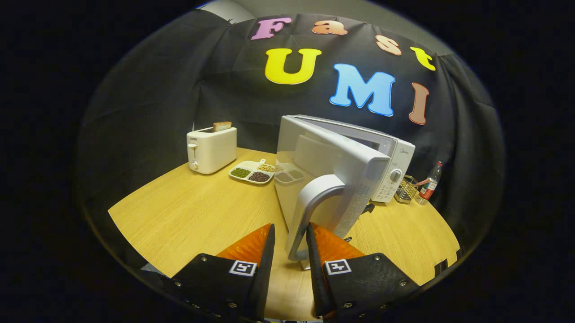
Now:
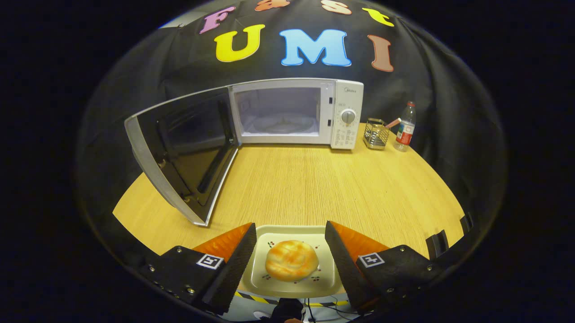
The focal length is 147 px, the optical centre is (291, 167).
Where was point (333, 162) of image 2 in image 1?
[373, 215]
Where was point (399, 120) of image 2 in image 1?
[429, 179]
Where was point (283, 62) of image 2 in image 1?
[331, 99]
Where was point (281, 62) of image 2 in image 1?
[330, 99]
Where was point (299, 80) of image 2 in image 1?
[362, 131]
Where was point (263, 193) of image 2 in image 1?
hidden
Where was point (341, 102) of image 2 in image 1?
[394, 161]
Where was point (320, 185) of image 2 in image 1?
[367, 237]
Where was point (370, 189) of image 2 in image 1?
[402, 240]
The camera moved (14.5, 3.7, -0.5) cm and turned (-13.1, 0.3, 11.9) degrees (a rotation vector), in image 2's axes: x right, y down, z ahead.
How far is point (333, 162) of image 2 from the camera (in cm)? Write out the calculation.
In image 1: (373, 215)
Lens distortion: too large to triangulate
Estimated depth ≈ 38.9 cm
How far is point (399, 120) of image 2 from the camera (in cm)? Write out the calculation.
In image 1: (429, 179)
Lens distortion: too large to triangulate
Estimated depth ≈ 34.1 cm
